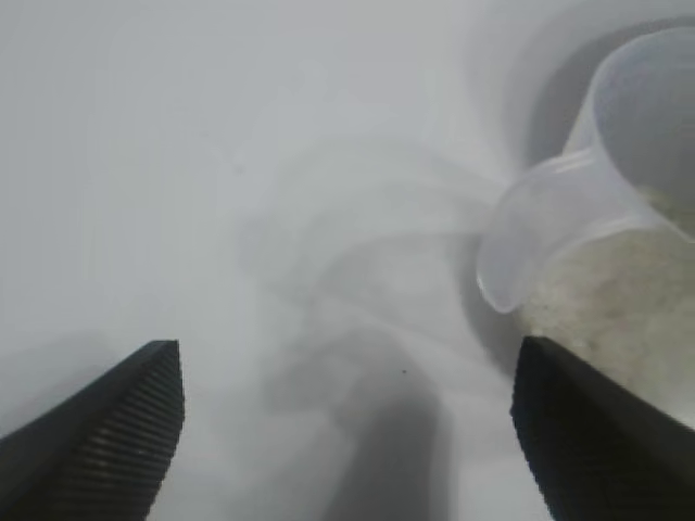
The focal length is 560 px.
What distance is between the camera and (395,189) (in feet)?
0.677

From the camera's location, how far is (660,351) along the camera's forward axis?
0.152 metres

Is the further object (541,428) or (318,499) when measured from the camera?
(318,499)

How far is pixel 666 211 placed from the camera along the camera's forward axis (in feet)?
0.564

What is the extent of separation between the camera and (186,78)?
237mm

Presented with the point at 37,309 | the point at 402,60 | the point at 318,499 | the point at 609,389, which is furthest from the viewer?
the point at 402,60

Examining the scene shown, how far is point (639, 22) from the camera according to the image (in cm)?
27.1

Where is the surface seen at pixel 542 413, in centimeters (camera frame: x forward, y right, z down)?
(10.9, 3.6, 3.2)

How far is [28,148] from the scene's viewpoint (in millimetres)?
212

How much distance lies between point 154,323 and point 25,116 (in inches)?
4.40

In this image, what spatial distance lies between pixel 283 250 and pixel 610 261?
0.101 m

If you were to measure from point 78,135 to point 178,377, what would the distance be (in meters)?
0.136

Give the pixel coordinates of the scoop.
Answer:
[608, 217]

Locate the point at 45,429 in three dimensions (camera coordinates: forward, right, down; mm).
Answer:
(83, -46, 27)

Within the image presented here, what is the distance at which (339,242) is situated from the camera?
7.55 inches

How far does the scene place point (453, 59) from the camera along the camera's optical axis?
251 mm

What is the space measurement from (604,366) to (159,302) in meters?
0.131

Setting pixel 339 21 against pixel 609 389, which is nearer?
pixel 609 389
